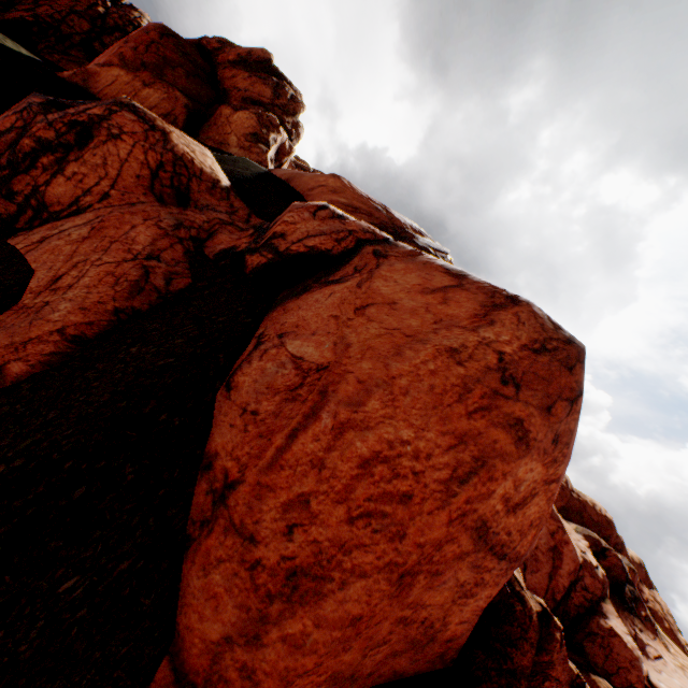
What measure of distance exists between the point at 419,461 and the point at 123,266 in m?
4.83

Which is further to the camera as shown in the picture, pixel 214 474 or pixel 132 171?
pixel 132 171

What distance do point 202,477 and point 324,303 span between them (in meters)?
2.52

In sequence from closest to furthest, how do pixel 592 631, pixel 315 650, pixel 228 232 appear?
pixel 315 650 → pixel 228 232 → pixel 592 631

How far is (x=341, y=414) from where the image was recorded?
3211 millimetres

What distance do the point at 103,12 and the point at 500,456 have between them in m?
46.5

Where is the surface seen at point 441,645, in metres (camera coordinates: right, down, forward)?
(1.00, 3.09, 3.53)

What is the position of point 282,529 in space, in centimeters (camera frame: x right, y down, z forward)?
(-53, 160, 296)

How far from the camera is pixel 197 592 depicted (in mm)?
3012

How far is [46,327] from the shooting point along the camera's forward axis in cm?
429

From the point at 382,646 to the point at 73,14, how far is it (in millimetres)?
45455

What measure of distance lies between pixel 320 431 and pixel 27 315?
165 inches

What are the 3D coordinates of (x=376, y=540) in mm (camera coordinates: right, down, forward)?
(275, 1646, 2887)

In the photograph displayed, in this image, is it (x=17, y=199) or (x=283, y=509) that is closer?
(x=283, y=509)

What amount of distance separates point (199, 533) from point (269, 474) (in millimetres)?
917

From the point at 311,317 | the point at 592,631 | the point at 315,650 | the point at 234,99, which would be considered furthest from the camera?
the point at 592,631

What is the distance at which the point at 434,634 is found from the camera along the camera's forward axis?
11.2ft

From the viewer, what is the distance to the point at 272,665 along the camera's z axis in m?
2.70

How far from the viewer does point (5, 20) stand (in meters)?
26.2

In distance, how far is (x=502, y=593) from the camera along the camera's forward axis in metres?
4.08

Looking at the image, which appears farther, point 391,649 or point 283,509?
point 391,649

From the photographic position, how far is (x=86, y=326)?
4383 millimetres

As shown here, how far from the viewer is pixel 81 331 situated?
434 centimetres
